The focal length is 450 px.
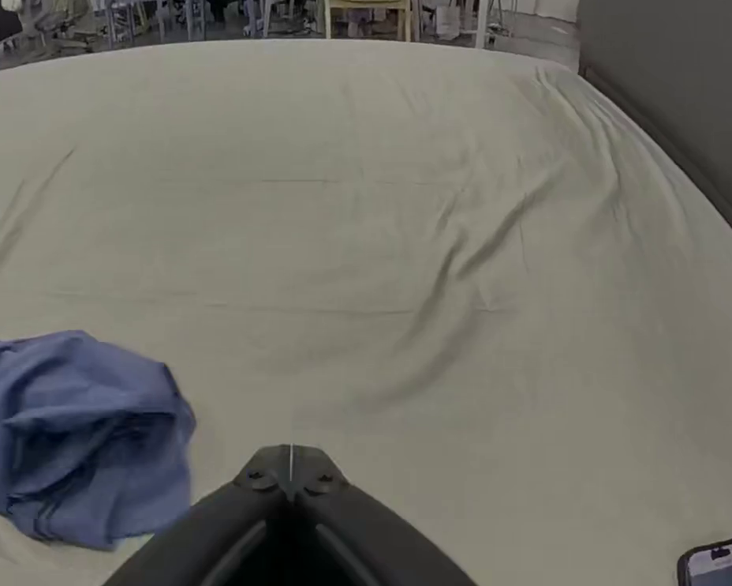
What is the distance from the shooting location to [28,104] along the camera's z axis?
0.80 m

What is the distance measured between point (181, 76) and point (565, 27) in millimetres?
5746

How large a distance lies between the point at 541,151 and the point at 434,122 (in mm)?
187

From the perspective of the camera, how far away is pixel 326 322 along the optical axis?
39.5 centimetres

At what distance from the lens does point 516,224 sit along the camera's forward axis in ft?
1.72

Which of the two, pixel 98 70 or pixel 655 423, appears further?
pixel 98 70

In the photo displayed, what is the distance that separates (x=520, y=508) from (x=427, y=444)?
85 mm

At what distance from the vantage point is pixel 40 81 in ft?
3.10

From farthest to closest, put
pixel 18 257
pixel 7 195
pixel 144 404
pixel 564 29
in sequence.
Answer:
pixel 564 29
pixel 7 195
pixel 18 257
pixel 144 404

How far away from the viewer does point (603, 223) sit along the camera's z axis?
1.785 ft

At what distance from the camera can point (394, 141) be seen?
0.66 metres

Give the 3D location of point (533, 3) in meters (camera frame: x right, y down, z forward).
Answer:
(2.419, -3.786, 5.019)

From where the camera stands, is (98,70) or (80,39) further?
(80,39)

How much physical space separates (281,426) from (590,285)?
1.153 ft

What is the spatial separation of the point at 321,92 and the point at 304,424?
26.81 inches

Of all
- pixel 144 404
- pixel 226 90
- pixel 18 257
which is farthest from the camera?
pixel 226 90

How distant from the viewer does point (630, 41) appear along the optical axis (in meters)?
0.83

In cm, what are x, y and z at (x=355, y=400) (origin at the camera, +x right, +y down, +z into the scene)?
(-0.7, 8.3, 34.1)

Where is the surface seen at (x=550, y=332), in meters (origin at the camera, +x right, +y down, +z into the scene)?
(0.175, 0.038, 0.407)

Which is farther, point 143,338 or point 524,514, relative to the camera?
point 143,338

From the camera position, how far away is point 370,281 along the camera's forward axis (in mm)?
437

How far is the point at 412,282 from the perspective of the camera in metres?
0.44

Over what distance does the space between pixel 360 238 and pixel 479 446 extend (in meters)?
0.26
